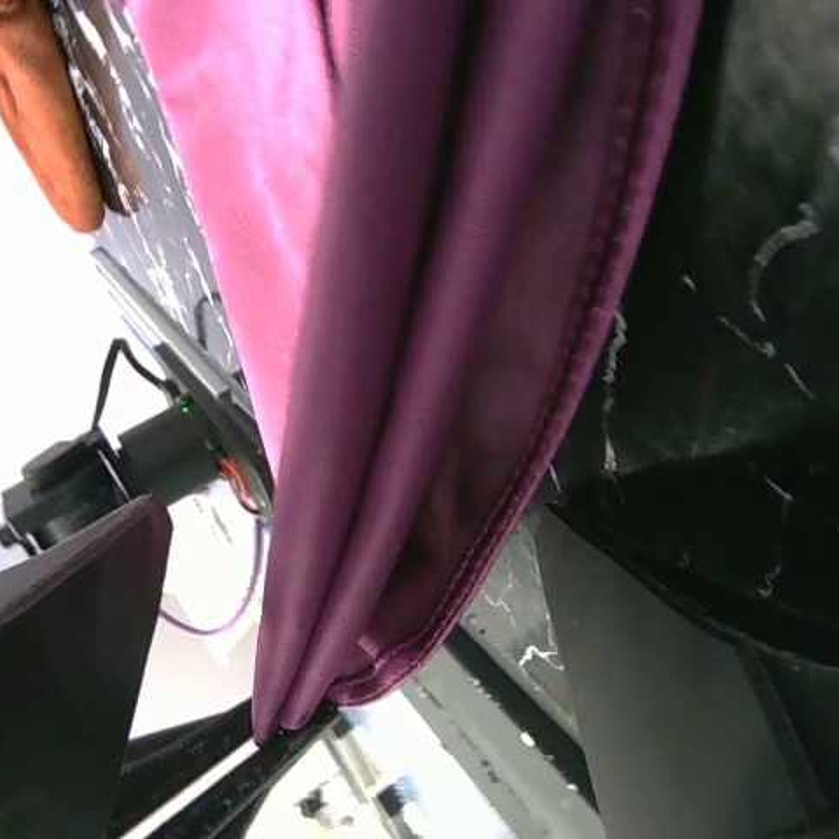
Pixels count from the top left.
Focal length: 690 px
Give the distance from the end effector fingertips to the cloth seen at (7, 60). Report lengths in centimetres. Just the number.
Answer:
31.8
